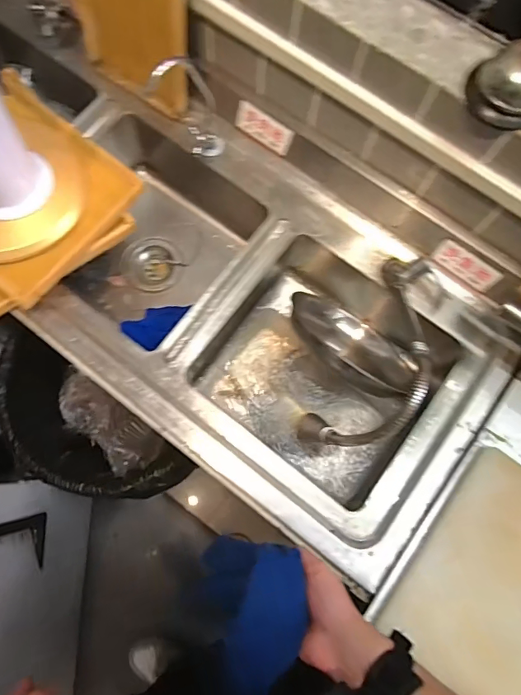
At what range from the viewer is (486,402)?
0.708 m

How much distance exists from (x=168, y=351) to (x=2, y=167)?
32.5 centimetres

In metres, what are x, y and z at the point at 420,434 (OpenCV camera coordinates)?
(0.231, 0.127, 0.698)

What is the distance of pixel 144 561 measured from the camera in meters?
1.317

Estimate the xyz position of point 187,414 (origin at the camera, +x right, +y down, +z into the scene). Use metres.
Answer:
(-0.107, 0.096, 0.672)

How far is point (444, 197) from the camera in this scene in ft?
2.241

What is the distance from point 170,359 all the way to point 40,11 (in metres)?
0.638

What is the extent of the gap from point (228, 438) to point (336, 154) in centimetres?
45.9

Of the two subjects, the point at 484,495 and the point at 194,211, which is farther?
the point at 194,211

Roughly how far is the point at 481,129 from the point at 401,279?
0.224 m

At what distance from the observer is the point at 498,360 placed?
2.369 ft

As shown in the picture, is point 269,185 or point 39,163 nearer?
point 39,163

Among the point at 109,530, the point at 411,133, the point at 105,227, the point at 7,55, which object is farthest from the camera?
the point at 109,530

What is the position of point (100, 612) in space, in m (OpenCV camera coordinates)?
(-0.423, 0.697, 1.220)

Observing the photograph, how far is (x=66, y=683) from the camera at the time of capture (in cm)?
109.5

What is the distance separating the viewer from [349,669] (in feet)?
1.432

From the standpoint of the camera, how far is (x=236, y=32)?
65.2 centimetres

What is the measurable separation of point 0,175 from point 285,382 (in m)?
0.517

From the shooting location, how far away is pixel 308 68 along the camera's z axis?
2.073ft

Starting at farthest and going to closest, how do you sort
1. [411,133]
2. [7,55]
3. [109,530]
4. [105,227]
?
[109,530], [7,55], [105,227], [411,133]

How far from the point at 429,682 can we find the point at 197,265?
718 mm

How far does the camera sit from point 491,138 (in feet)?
1.834

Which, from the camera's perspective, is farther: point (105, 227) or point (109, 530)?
point (109, 530)
